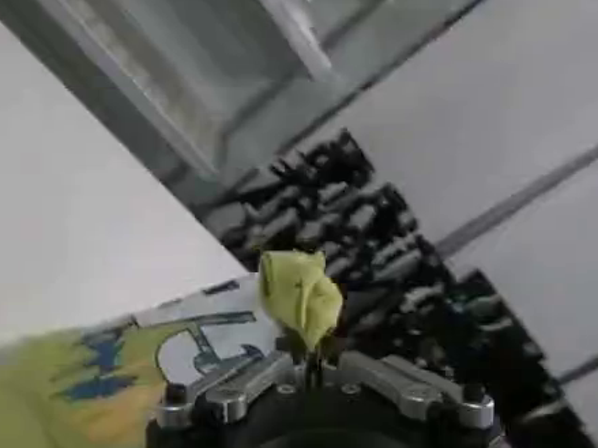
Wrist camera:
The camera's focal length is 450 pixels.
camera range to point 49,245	36.2 centimetres
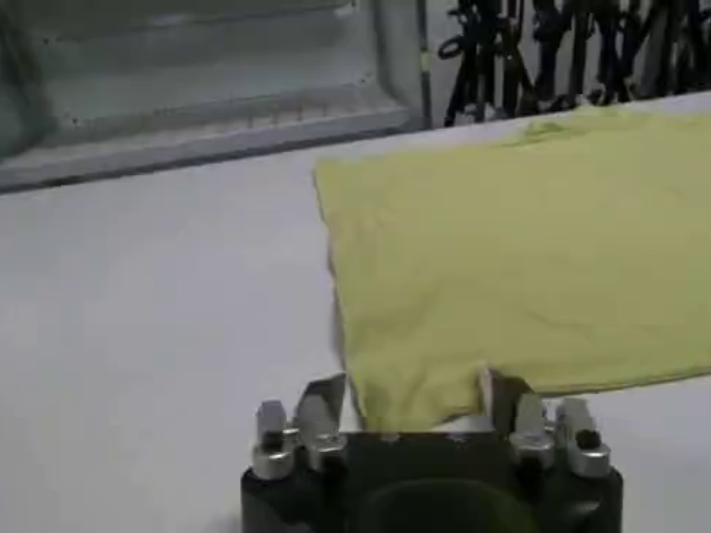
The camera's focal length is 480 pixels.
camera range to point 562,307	27.7 centimetres
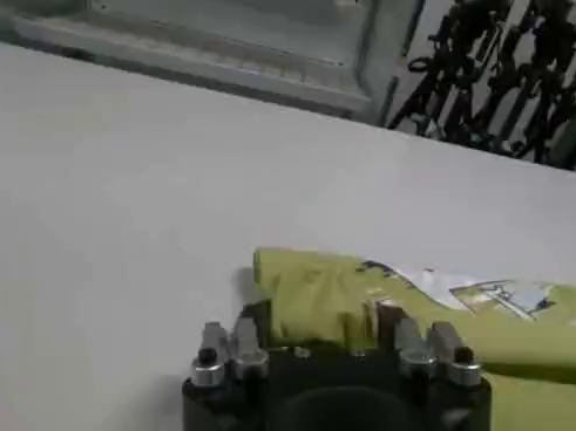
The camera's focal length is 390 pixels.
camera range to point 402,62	89.5 centimetres
